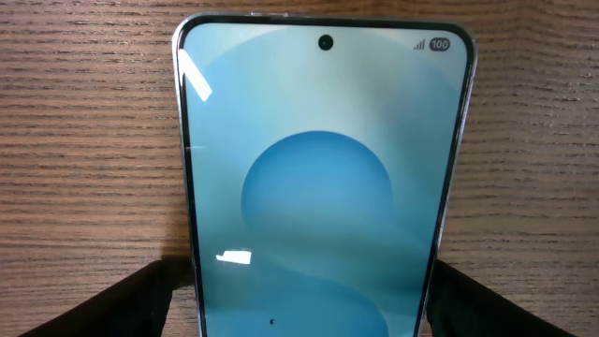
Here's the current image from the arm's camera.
Question: In the image seen by the wrist camera, must the arm shift upward or downward to aim at the phone at pixel (323,98)?
Answer: Up.

Question: In the left-right direction, how far is the phone at pixel (323,98) from the fingers?
Answer: Right by 7 millimetres.

